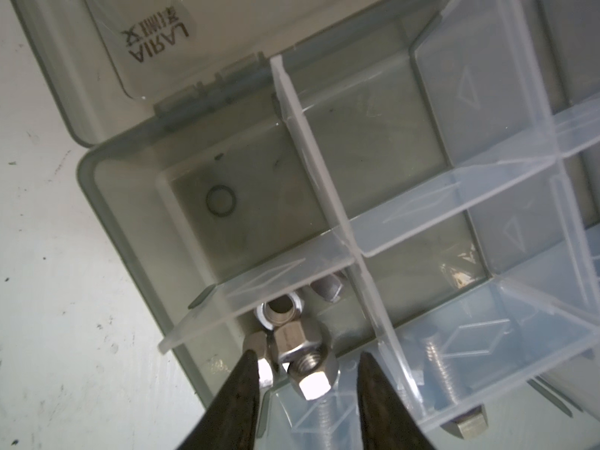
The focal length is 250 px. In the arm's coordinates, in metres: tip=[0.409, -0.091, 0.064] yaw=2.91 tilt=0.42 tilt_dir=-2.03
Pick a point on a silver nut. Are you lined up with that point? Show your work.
Silver nut: pixel (313, 371)
Where the gripper would land: (304, 331)
Gap right in the image ≈ 0.004 m
Gap up in the image ≈ -0.017 m
Image right, in the arm's axes = (cos(yaw), sin(yaw)) = (cos(2.91), sin(2.91)) = (-0.973, 0.230)
Image up, in the arm's axes = (-sin(yaw), cos(yaw)) = (-0.230, -0.973)
Move = gap right * image right + gap up * image up = 0.004 * (-0.973, 0.230) + (-0.017) * (-0.230, -0.973) = (0.000, 0.017) m
Target = tip + move = (0.409, -0.091) + (0.000, 0.017) = (0.409, -0.074) m
Distance to move = sqrt(0.000^2 + 0.017^2) = 0.017 m
Lined up (within 0.02 m)? 0.017 < 0.02, so yes
